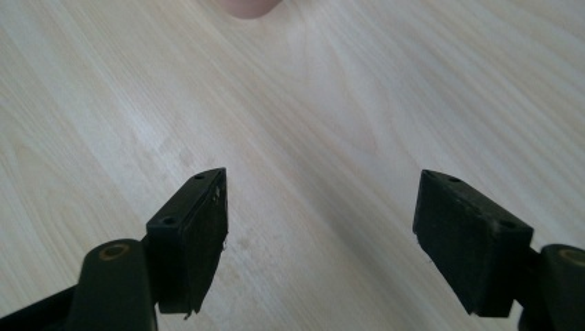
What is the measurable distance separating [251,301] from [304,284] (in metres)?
0.031

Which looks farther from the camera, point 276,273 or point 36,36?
point 36,36

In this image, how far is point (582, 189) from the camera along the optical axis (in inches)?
5.97

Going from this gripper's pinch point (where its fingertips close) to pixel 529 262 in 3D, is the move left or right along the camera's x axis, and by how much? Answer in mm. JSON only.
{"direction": "right", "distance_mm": 43}

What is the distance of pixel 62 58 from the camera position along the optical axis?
191mm

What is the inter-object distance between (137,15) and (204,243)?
0.578 ft

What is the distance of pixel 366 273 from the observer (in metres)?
0.162

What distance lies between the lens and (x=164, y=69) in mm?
183

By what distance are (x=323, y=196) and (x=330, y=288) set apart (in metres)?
0.051

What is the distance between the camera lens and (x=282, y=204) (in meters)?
0.169

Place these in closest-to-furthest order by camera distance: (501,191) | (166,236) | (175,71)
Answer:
1. (166,236)
2. (501,191)
3. (175,71)

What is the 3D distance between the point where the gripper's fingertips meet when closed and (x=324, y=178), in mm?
56

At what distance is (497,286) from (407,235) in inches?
3.72

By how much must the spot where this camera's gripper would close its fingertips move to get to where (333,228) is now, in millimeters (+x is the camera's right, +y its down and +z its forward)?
(14, 28, 53)

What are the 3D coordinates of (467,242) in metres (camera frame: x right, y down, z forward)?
(0.043, 0.019, 0.074)

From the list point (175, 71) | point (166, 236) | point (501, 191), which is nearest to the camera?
point (166, 236)

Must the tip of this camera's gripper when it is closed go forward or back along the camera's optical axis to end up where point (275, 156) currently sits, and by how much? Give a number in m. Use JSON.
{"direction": "forward", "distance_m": 0.059}

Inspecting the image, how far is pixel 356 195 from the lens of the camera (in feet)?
0.540

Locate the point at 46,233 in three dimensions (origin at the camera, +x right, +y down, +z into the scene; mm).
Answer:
(-152, 43, 184)

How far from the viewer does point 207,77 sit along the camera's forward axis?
0.587ft

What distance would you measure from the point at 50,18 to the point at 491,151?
0.919 feet

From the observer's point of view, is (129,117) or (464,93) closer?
(464,93)

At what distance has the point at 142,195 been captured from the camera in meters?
0.179

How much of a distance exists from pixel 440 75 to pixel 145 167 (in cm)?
17.8

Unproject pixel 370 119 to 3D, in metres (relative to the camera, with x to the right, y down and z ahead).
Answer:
(0.043, -0.025, 0.166)

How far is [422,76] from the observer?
0.164m

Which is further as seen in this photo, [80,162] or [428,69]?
[80,162]
